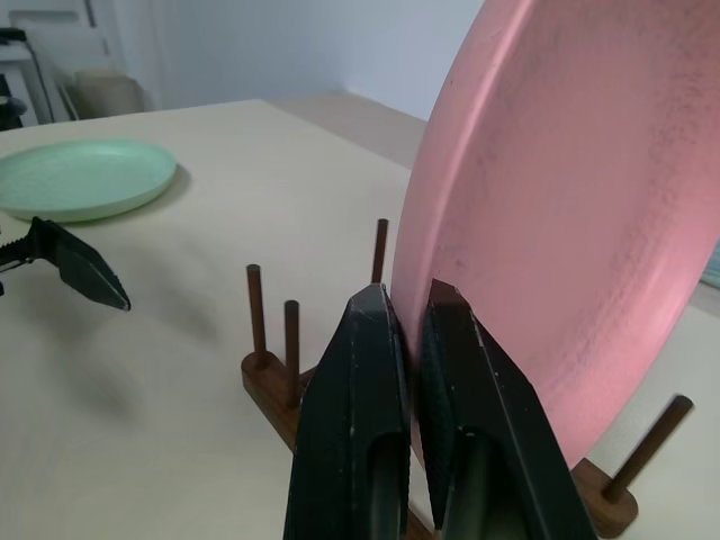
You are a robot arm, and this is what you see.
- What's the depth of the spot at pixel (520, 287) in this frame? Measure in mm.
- Approximately 138 millimeters.
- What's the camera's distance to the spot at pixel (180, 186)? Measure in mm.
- It's 520 millimeters away.
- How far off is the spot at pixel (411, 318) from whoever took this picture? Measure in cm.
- Estimated at 7.4 centimeters.
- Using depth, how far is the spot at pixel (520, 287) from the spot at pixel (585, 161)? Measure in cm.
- Straight line: 4.4 centimeters.
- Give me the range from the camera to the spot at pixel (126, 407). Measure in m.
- Depth: 0.268 meters.
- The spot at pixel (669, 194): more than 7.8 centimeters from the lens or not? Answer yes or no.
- yes
